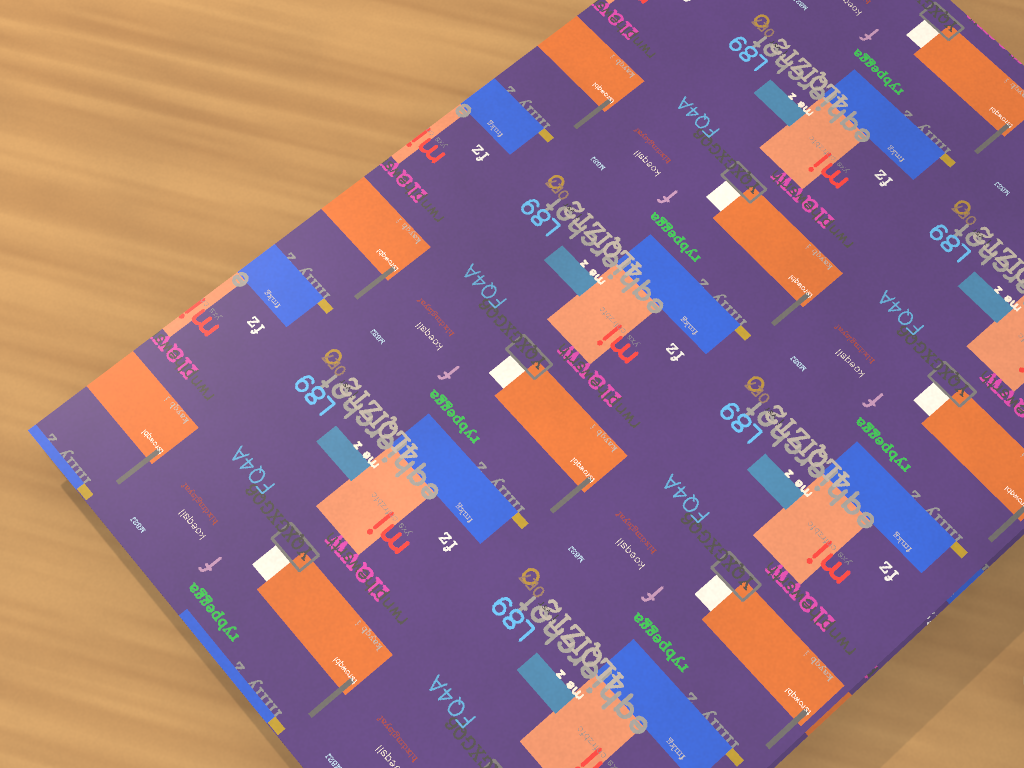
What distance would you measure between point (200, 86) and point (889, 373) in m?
0.187

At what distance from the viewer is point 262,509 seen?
37.1cm

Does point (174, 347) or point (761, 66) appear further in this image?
point (761, 66)

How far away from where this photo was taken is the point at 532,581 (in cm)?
36.6

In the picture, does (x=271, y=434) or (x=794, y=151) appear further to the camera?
(x=794, y=151)

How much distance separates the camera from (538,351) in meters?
0.385

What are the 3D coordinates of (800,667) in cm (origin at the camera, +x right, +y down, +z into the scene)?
(6.2, 6.1, 36.0)

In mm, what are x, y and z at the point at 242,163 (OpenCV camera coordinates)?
(-68, -55, 417)

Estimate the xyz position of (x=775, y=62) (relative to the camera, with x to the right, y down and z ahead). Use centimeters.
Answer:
(6.5, -8.0, 41.3)

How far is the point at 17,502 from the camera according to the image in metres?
0.386

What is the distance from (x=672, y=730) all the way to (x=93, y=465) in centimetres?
14.1

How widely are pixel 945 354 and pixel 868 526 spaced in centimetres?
4.6

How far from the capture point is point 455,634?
0.362 m

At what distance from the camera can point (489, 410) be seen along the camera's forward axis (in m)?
0.380

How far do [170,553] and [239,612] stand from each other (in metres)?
0.021

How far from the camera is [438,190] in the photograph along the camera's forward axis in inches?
15.74

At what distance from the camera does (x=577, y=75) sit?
1.350ft

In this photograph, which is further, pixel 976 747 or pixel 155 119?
pixel 155 119

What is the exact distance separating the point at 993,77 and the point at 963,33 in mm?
14

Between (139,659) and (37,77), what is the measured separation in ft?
0.506

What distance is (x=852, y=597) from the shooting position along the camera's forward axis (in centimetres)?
36.5
